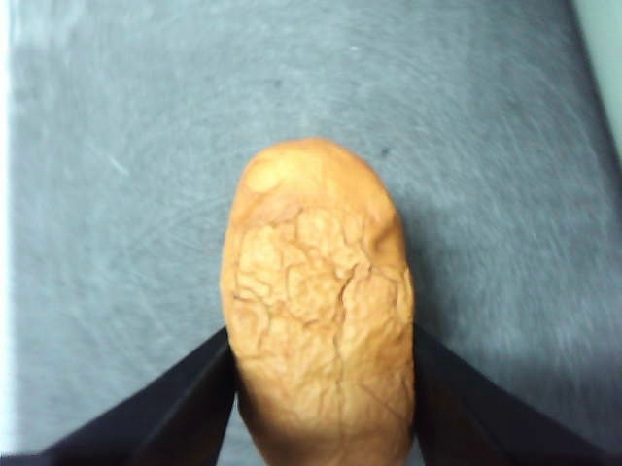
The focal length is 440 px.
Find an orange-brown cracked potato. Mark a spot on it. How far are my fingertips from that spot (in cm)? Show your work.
Where the fingertips would meet: at (322, 336), depth ≈ 12.3 cm
Orange-brown cracked potato: at (316, 288), depth ≈ 9.4 cm
Ahead = object depth − fingertip depth = 9.4 − 12.3 = -2.9 cm
Right of the fingertips ≈ -0.2 cm
Down from the fingertips ≈ -1.7 cm
Distance = √(ahead² + right² + down²) = √((-2.9)² + (-0.2)² + (-1.7)²) = 3.4 cm
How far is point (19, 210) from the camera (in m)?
0.17
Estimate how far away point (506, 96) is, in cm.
16.4
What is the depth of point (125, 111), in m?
0.17
